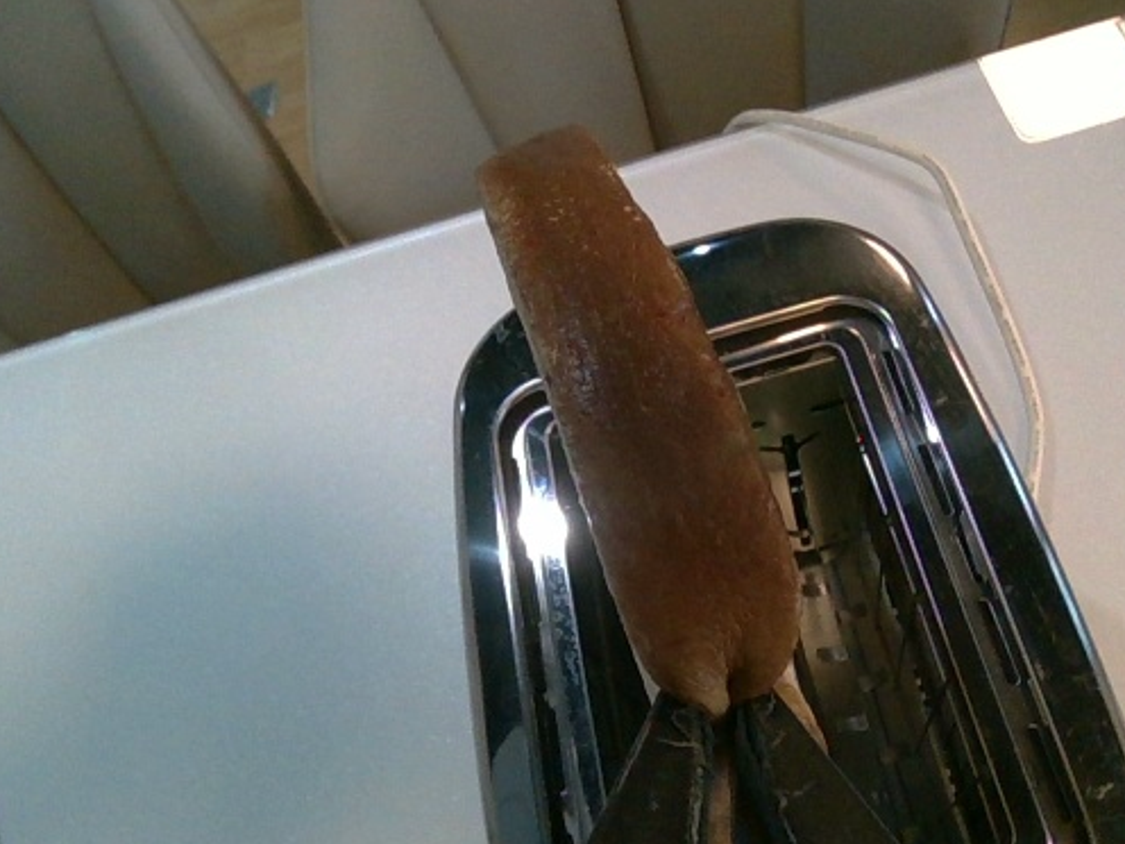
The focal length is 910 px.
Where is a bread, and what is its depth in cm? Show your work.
Location: (679, 507)
Opposite edges: (564, 447), (737, 389)
Span in the image = sqrt((737 - 564)^2 + (447 - 389)^2) = 182 px
Real span ≈ 2.1 cm
Distance from the camera = focal length * real span / span in the image = 910 * 2.1 / 182 = 10.5 cm
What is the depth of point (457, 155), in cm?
66.7
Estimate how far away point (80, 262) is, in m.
0.802
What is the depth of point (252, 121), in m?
0.661
